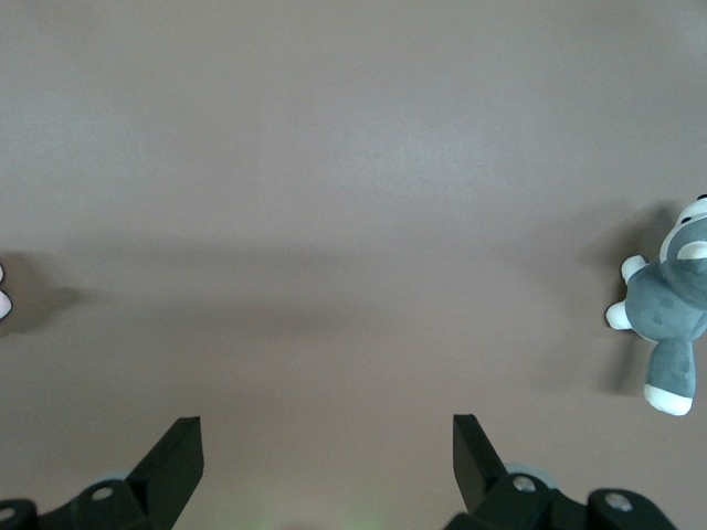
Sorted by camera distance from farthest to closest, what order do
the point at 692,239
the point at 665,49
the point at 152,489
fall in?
the point at 665,49 > the point at 692,239 > the point at 152,489

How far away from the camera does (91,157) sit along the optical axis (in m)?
0.584

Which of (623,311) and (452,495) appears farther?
(452,495)

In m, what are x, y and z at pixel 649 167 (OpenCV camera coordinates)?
(0.402, -0.137, 0.581)

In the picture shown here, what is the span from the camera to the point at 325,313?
24.36 inches

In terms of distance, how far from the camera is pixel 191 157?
1.912 feet

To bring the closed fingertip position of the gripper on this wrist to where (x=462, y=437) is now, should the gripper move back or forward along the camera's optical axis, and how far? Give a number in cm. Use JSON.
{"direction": "back", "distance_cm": 2.9}

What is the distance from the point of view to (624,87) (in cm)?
56.4

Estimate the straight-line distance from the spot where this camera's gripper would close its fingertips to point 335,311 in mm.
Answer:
455

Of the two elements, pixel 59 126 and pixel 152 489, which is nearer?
pixel 152 489

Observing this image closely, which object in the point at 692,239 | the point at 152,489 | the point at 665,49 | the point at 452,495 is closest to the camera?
the point at 152,489

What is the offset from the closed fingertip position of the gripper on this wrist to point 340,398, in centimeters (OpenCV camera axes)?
(-1.2, 13.7, 47.7)

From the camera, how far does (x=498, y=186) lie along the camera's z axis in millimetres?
587

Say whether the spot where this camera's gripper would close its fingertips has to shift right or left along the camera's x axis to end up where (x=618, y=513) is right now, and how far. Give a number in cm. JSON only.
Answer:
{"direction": "right", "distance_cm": 6.7}

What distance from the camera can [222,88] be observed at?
0.568 meters

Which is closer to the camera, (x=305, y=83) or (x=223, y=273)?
(x=305, y=83)

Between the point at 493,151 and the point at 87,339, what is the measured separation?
64.3 centimetres

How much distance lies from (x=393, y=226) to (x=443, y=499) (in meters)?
0.437

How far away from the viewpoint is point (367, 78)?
564mm

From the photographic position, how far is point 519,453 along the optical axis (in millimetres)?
654

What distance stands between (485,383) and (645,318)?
231 millimetres

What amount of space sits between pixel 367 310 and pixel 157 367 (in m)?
0.325

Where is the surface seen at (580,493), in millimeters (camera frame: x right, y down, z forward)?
(352, 356, 665)

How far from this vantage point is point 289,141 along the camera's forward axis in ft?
1.898

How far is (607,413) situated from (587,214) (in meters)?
0.305

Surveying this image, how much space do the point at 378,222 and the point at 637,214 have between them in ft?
1.191

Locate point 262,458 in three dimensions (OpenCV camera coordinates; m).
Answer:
(-0.145, 0.298, 0.659)
